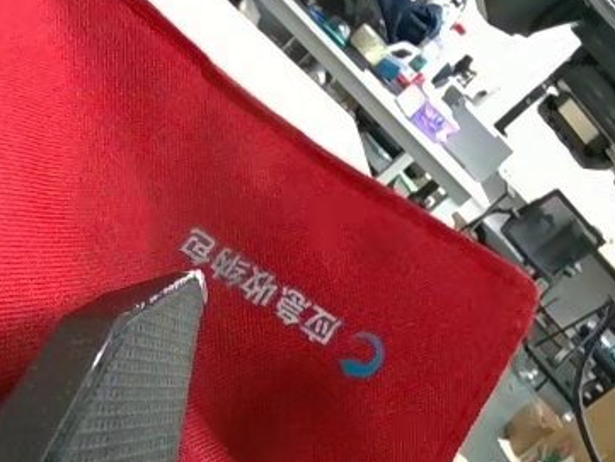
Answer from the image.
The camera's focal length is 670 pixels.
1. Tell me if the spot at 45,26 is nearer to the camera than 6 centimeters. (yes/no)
No.
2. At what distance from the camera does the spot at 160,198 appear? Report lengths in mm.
Around 128 millimeters.
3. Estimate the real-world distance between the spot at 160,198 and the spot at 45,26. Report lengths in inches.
1.5 inches or so.
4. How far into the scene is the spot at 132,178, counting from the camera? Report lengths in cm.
12.7 centimeters.
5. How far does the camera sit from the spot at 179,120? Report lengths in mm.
Looks like 136 millimeters.
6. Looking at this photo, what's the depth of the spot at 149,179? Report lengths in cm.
Close to 12.8 centimeters.
